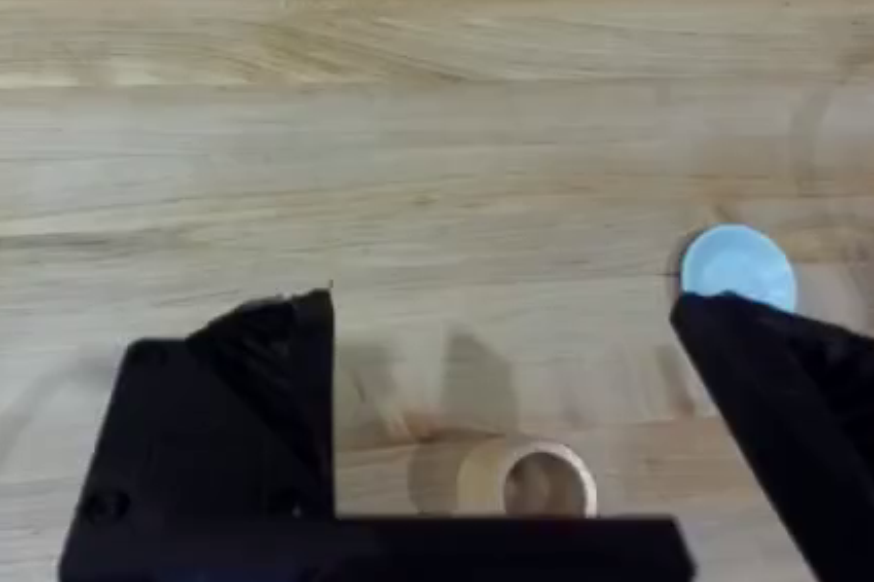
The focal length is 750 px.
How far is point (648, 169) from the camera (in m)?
0.50
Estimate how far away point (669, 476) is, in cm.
45.4
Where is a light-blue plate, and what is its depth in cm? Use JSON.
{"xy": [737, 264], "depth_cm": 48.7}
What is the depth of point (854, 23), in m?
0.55
